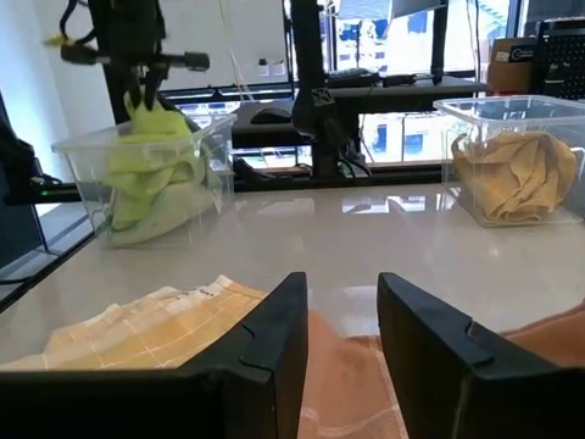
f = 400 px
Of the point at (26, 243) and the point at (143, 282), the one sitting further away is the point at (26, 243).
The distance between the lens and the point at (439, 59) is 1.50 meters.
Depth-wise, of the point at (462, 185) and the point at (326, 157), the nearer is the point at (462, 185).
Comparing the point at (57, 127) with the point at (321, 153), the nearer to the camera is the point at (321, 153).
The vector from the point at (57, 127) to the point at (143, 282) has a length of 3.41 meters.
